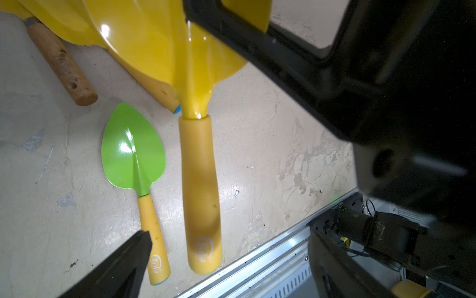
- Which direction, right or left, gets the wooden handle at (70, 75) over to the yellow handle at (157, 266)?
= right
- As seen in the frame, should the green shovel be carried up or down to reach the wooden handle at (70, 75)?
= up
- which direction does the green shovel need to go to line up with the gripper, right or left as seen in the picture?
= right
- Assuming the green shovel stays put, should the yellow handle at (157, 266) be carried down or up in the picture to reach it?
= up
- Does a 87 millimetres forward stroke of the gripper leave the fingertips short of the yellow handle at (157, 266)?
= No.
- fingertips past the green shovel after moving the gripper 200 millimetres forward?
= Yes.
